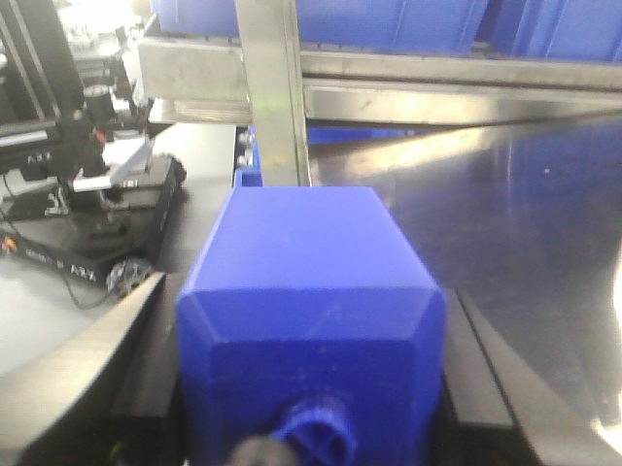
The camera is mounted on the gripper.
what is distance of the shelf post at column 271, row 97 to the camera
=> Approx. 558mm
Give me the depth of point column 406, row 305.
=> Approx. 73mm
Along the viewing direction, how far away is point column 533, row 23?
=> Approx. 636mm
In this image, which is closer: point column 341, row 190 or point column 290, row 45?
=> Point column 341, row 190
